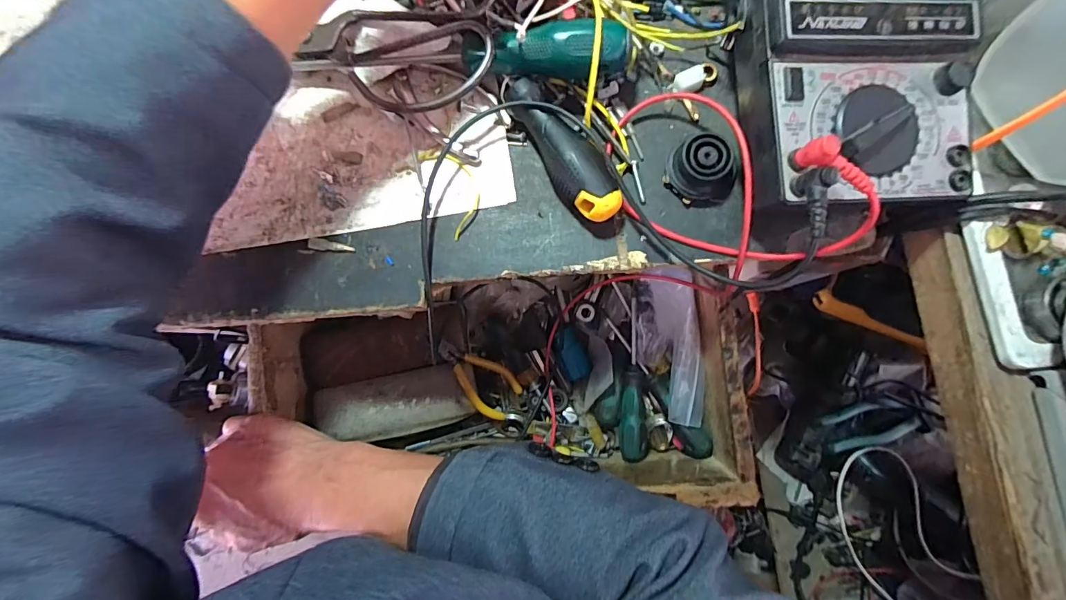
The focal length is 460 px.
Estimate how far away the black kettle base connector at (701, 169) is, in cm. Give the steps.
Edges: (665, 169), (739, 169)
True size ~ 4.4 cm
Size in the image = 739 - 665 = 74 px
Distance = focal length * true size / size in the image = 460 * 4.4 / 74 = 27.4 cm
